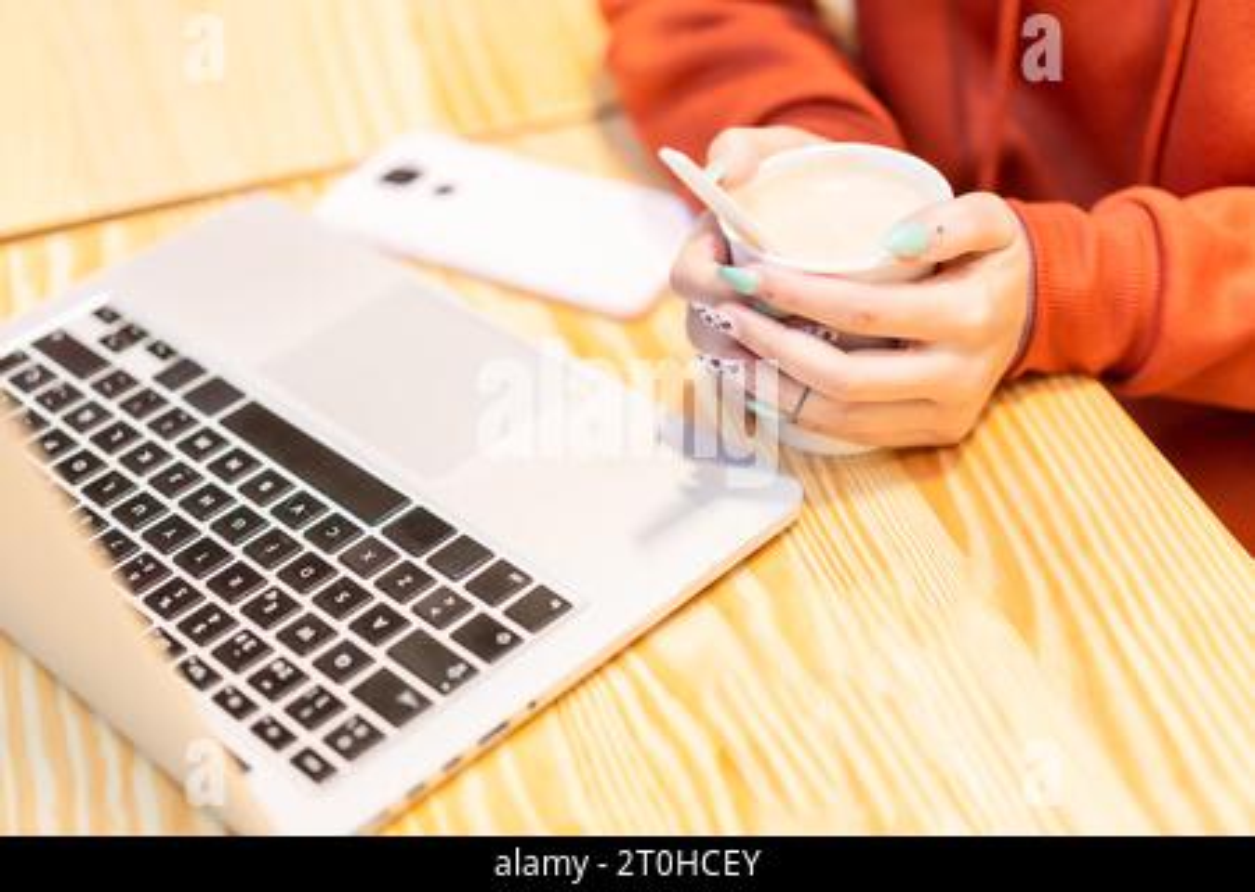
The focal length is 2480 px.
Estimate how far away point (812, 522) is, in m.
0.99
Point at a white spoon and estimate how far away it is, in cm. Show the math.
Pixel: (715, 196)
Endpoints: (659, 149), (773, 252)
Apparent size = sqrt((773 - 659)^2 + (252 - 149)^2) = 154 px
Real size: about 5.9 cm
Distance from the camera = focal length * real size / apparent size = 2480 * 5.9 / 154 = 95.0 cm
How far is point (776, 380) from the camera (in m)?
1.00
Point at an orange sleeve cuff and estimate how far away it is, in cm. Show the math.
Pixel: (1089, 288)
Endpoints: (1086, 213), (1089, 372)
Apparent size = sqrt((1089 - 1086)^2 + (372 - 213)^2) = 159 px
Real size: about 6.6 cm
Distance from the camera = focal length * real size / apparent size = 2480 * 6.6 / 159 = 102.9 cm
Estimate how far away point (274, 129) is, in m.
1.19
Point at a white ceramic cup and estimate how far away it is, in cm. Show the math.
Pixel: (849, 263)
Endpoints: (804, 450), (865, 143)
Apparent size = sqrt((865 - 804)^2 + (450 - 143)^2) = 313 px
Real size: about 12.6 cm
Distance from the camera = focal length * real size / apparent size = 2480 * 12.6 / 313 = 99.8 cm
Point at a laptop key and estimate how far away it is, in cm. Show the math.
Pixel: (316, 464)
Endpoints: (232, 413), (394, 511)
Apparent size = sqrt((394 - 232)^2 + (511 - 413)^2) = 189 px
Real size: about 7.6 cm
Distance from the camera = focal length * real size / apparent size = 2480 * 7.6 / 189 = 99.7 cm
